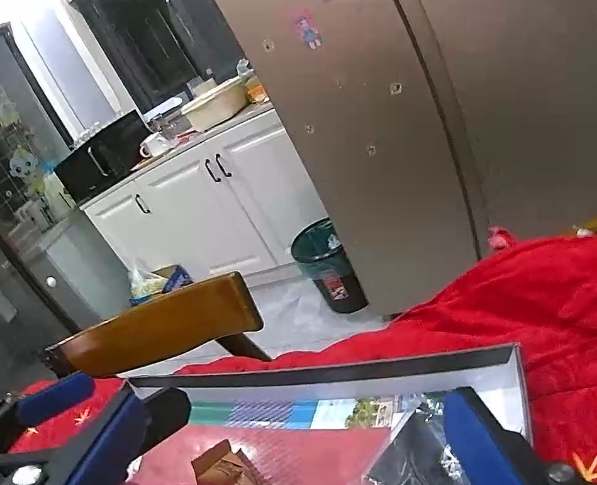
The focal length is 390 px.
**Of the two, the spot at (537, 337) and the spot at (353, 178), which one is farther back?**
spot at (353, 178)

**What distance is there between the spot at (51, 9) and the spot at (106, 116), in metres? Leave out the unit.**
0.78

**3.5 m: is the spot at (239, 261) farther than that from the camera? Answer yes or no.**
no

**Measured from the camera, is the spot at (591, 441) farther than the spot at (106, 116)? Answer yes or no.**
no

**What's the spatial distance between the spot at (537, 337) and the spot at (136, 265), in metres? Leave out the unit.**
2.09

**How far is the spot at (136, 265) from me, looking through this camera, in metres? Leave out the unit.**
2.01

